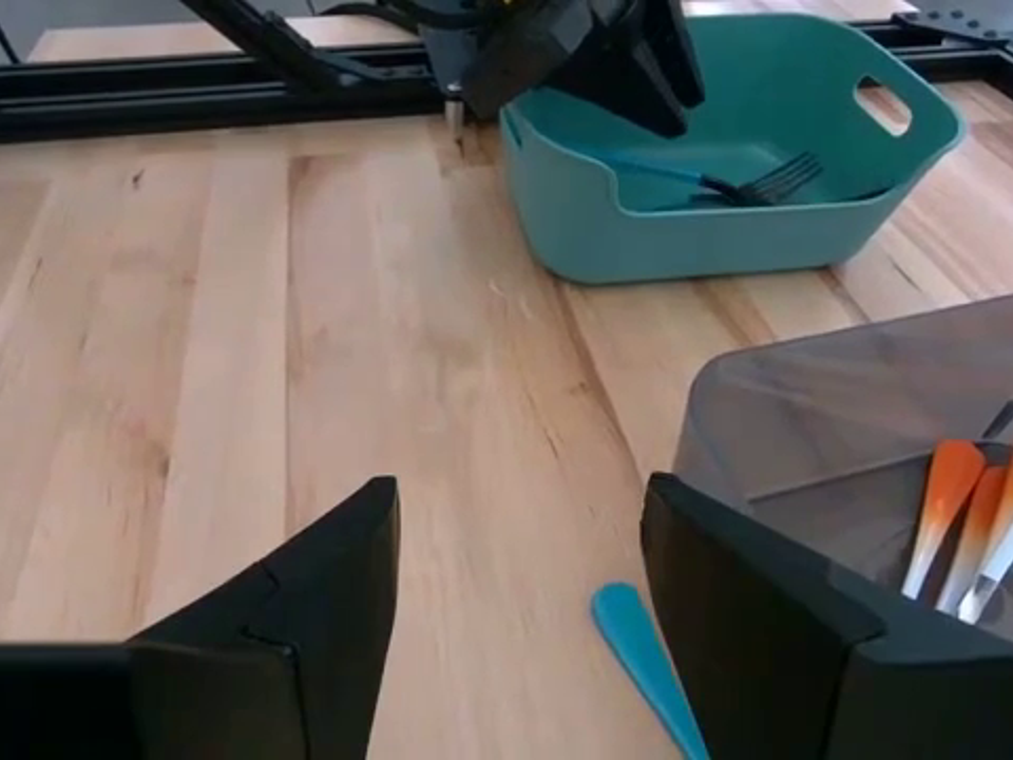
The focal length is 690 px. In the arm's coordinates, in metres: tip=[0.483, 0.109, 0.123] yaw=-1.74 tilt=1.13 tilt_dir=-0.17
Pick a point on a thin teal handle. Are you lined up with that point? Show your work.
Thin teal handle: pixel (651, 666)
Going straight down, the gripper lands at: (497, 756)
Error right in the image ≈ 0.050 m
Error up in the image ≈ 0.027 m
Image right, in the arm's axes = (cos(yaw), sin(yaw)) = (cos(-1.74), sin(-1.74)) = (-0.168, -0.986)
Image up, in the arm's axes = (-sin(yaw), cos(yaw)) = (0.986, -0.168)
Move = error right · image right + error up · image up = 0.050 · (-0.168, -0.986) + 0.027 · (0.986, -0.168) = (0.018, -0.054) m
Target = tip + move = (0.483, 0.109) + (0.018, -0.054) = (0.501, 0.055) m
Length of the move = √(0.018² + (-0.054)²) = 0.057 m
Lined up (within 0.02 m)? 0.057 ≥ 0.02, so no
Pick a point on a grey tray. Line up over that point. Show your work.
Grey tray: pixel (935, 423)
Going straight down, the gripper lands at: (497, 756)
Error right in the image ≈ 0.181 m
Error up in the image ≈ 0.120 m
Image right, in the arm's axes = (cos(yaw), sin(yaw)) = (cos(-1.74), sin(-1.74)) = (-0.168, -0.986)
Image up, in the arm's axes = (-sin(yaw), cos(yaw)) = (0.986, -0.168)
Move = error right · image right + error up · image up = 0.181 · (-0.168, -0.986) + 0.120 · (0.986, -0.168) = (0.088, -0.199) m
Target = tip + move = (0.483, 0.109) + (0.088, -0.199) = (0.571, -0.090) m
Length of the move = √(0.088² + (-0.199)²) = 0.218 m
Lined up already (within 0.02 m)? 0.218 ≥ 0.02, so no
